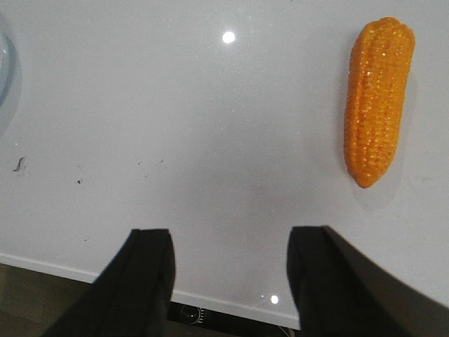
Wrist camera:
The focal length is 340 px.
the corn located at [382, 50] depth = 27cm
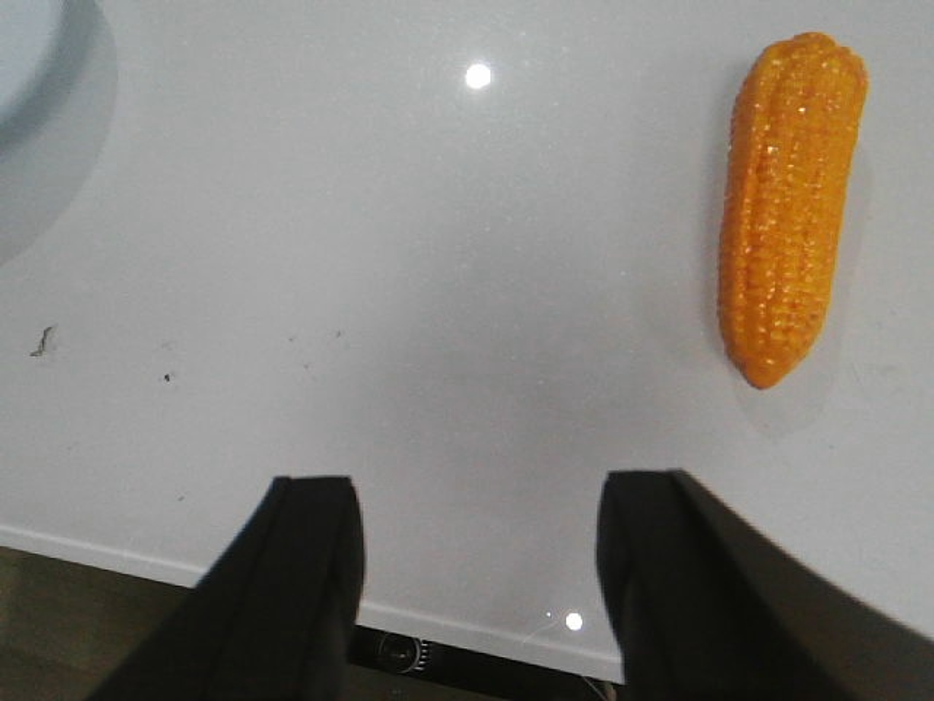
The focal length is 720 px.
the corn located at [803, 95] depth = 27cm
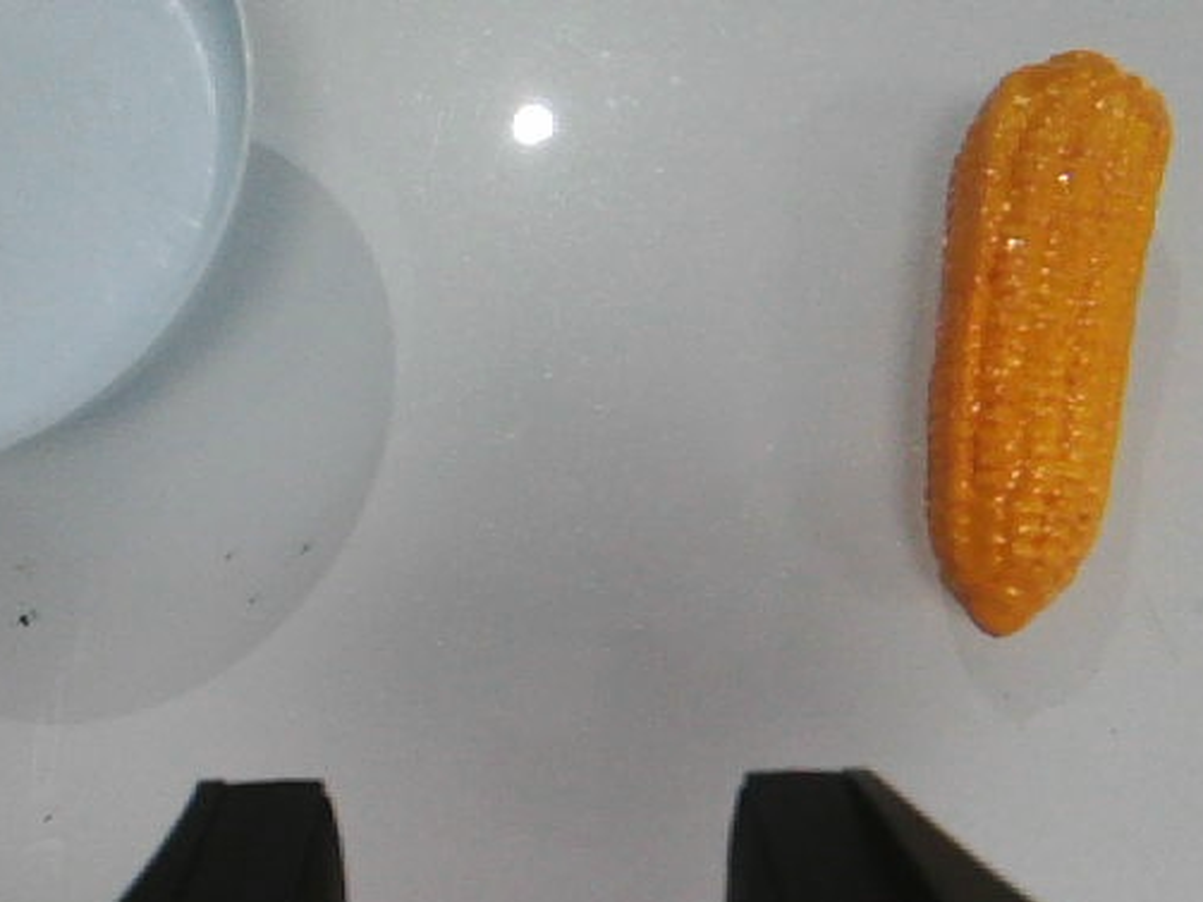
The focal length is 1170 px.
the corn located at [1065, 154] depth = 27cm
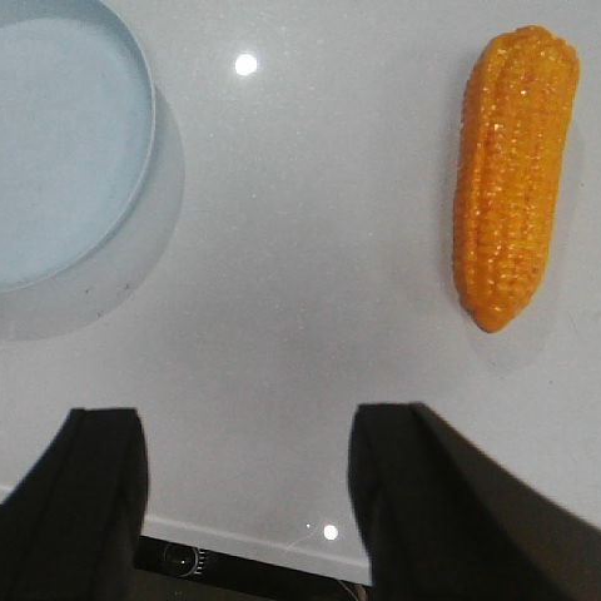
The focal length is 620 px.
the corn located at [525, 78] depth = 26cm
